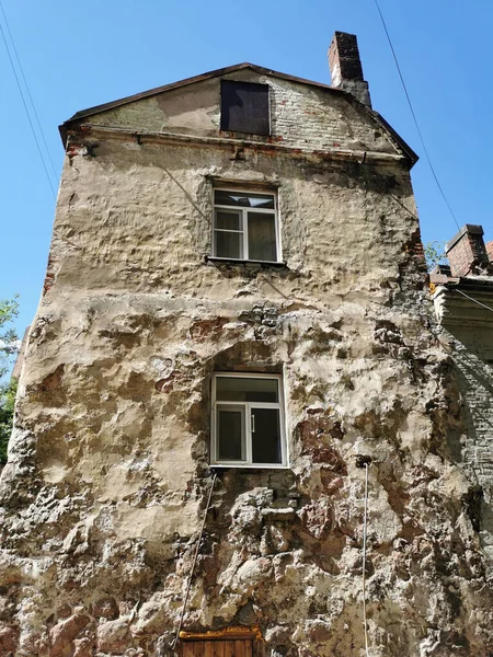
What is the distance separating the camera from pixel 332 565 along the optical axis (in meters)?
5.98

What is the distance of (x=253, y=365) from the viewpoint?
6.93 metres

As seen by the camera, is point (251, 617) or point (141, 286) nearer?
point (251, 617)

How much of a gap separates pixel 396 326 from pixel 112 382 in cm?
372

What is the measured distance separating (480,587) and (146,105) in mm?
7927

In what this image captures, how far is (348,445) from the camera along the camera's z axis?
6.63m

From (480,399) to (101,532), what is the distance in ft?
16.0

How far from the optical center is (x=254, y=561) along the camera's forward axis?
5.88 metres

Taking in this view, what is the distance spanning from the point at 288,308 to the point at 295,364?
0.81 metres

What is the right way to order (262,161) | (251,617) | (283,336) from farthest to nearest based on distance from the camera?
1. (262,161)
2. (283,336)
3. (251,617)

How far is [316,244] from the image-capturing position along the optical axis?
7.98 meters

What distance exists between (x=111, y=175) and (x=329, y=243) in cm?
325

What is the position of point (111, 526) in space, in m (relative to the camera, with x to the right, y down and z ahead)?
(-1.41, 2.05, 5.88)

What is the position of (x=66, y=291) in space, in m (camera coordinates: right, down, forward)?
(-2.27, -0.46, 7.13)

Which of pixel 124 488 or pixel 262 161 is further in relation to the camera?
pixel 262 161

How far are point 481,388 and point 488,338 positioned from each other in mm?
781

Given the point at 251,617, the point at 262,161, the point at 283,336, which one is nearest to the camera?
the point at 251,617

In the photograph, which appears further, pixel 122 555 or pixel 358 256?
pixel 358 256

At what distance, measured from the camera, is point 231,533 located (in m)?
5.98

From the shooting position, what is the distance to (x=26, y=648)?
530cm

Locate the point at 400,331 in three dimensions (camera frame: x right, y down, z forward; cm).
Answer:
(204, 4, 748)

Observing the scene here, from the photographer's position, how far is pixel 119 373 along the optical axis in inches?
262

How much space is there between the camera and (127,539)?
19.1 feet
